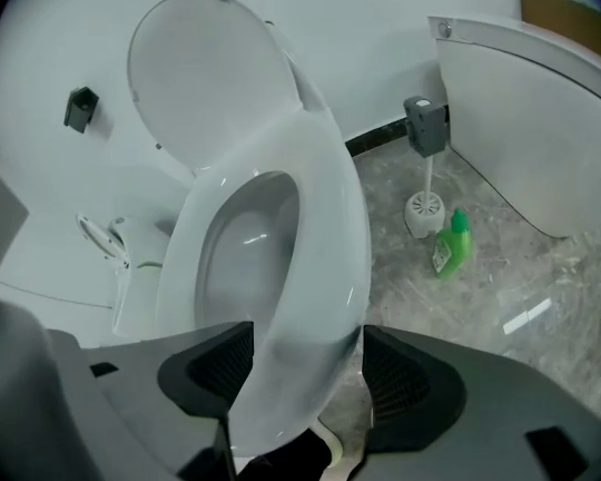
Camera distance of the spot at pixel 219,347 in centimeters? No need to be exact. ~6 centimetres
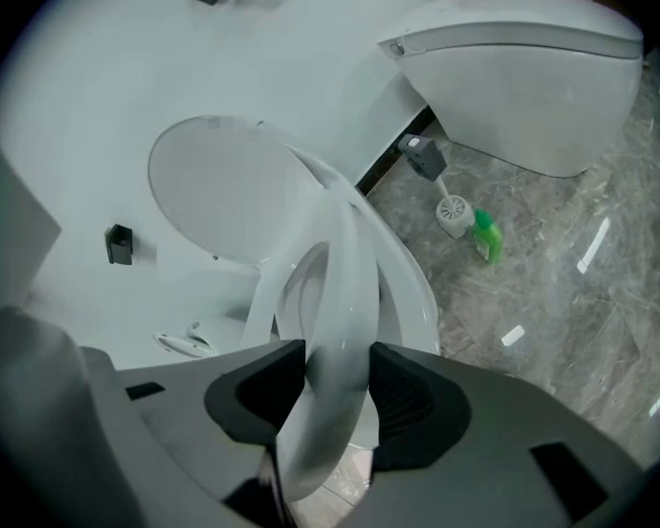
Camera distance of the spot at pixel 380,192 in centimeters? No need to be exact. ~77 centimetres
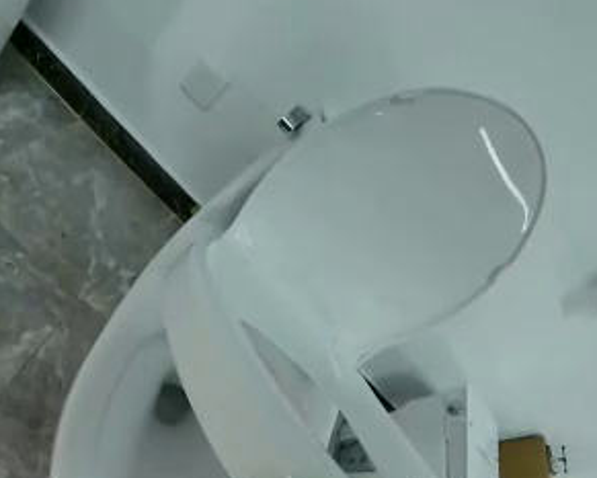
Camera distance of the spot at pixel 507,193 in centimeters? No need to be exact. ~38 centimetres
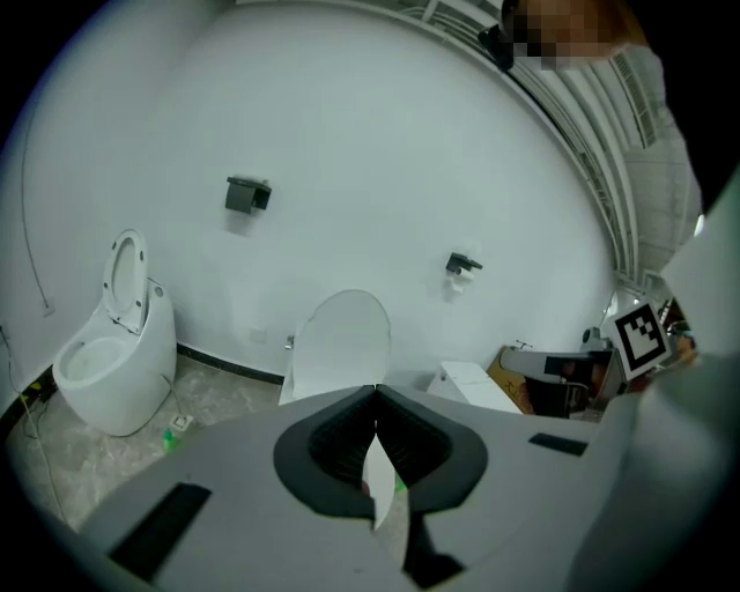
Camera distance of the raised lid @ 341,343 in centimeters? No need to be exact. ~59 centimetres
